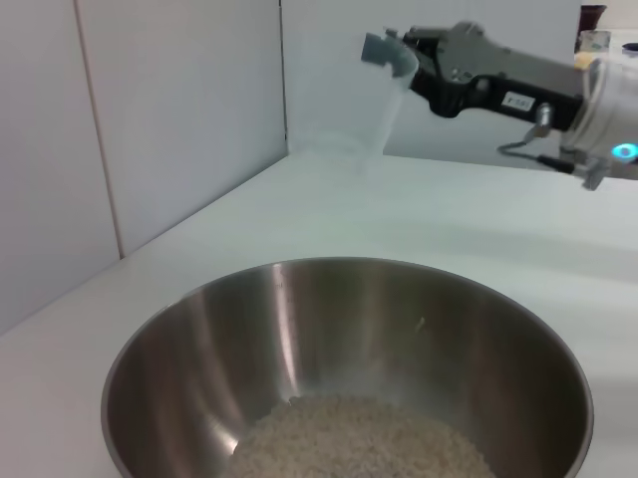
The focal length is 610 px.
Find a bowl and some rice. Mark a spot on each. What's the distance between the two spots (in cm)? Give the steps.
Bowl: at (417, 338), depth ≈ 38.4 cm
Rice: at (313, 437), depth ≈ 36.2 cm
Offset across the image ≈ 8.6 cm
Depth offset = 38.4 - 36.2 = 2.2 cm
Total distance = sqrt(offset across the image^2 + depth offset^2) = sqrt(8.6^2 + 2.2^2) = 8.9 cm
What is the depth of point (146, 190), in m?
0.62
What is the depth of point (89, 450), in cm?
36.6
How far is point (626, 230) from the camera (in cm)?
61.5
